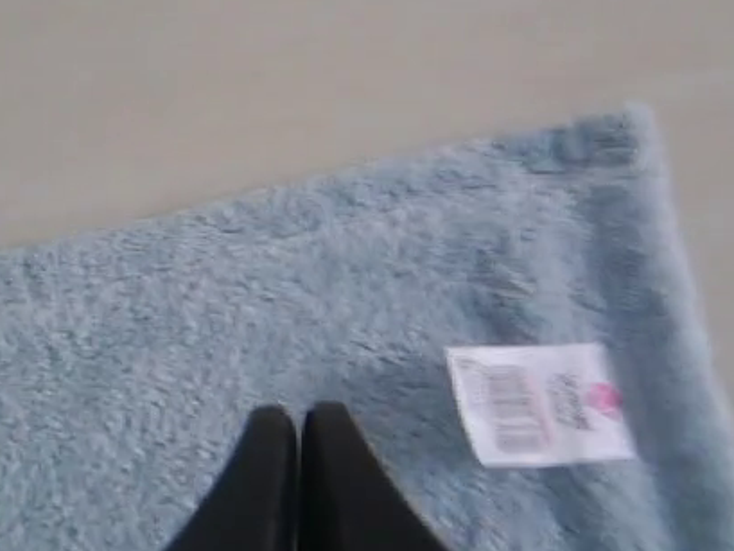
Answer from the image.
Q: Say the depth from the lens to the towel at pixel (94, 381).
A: About 262mm
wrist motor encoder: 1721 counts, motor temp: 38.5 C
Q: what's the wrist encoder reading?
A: The wrist motor encoder reads 1721 counts.
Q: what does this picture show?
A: It shows a blue towel-like cloth with a white label on a beige surface, with the tips of a dark gripper at the bottom.
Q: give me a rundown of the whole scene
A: A fluffy blue-grey cloth, probably a towel, lies on a plain beige surface. A white tag with blurry printing and a pink spot sits near its right side. Two dark gripper fingers come in from the bottom edge, and the image is a bit blurry.
